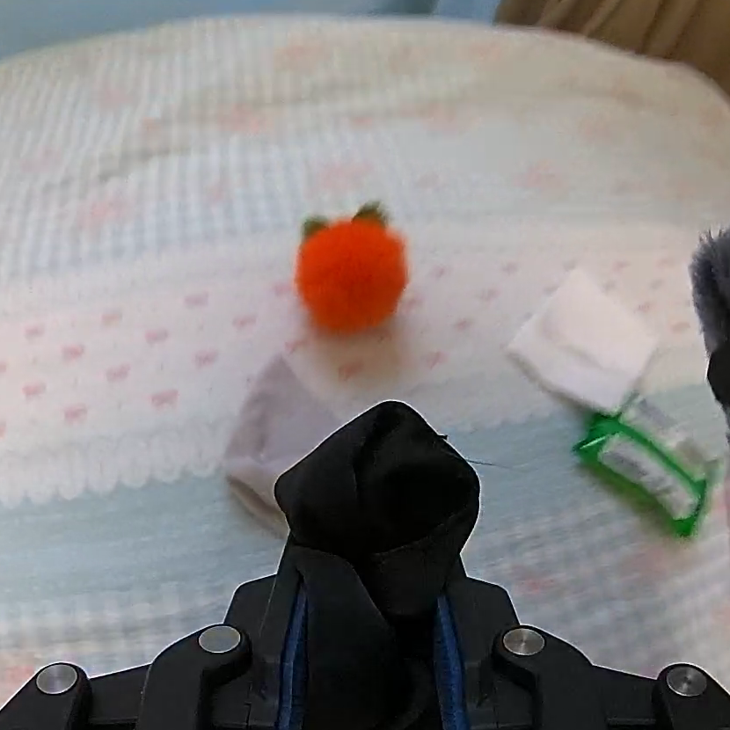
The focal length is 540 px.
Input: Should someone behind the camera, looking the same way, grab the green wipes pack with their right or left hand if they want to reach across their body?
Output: left
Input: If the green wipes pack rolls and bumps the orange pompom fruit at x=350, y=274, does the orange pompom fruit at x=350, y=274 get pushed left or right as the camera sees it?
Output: left
